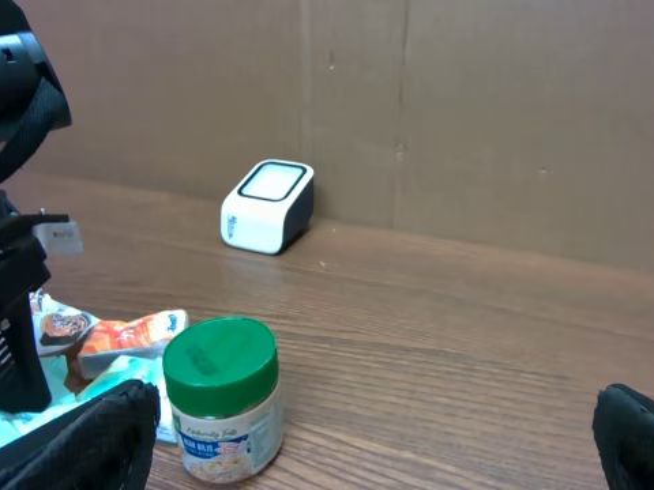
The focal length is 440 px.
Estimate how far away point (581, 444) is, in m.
0.316
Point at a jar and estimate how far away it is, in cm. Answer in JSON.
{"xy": [221, 354], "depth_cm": 26.0}
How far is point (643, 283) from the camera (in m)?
0.543
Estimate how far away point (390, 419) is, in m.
0.327
